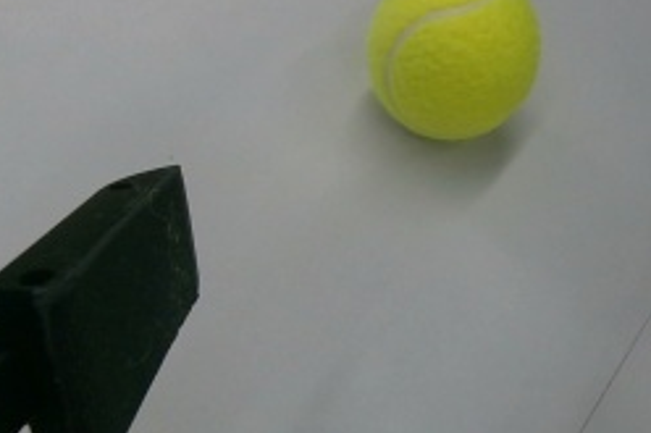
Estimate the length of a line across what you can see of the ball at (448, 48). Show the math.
True size ≈ 6.2 cm
Edge pixels: (368, 48), (539, 48)
Size in pixels = 539 − 368 = 171 px
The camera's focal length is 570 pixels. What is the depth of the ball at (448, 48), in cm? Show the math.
Depth = focal length × true size ÷ size in pixels = 570 × 6.2 ÷ 171 = 20.7 cm
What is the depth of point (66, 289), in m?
0.066
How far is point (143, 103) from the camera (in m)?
0.229
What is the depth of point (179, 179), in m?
0.094
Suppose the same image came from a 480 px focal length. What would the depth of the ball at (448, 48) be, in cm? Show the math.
Depth = focal length × true size ÷ size in pixels = 480 × 6.2 ÷ 171 = 17.4 cm
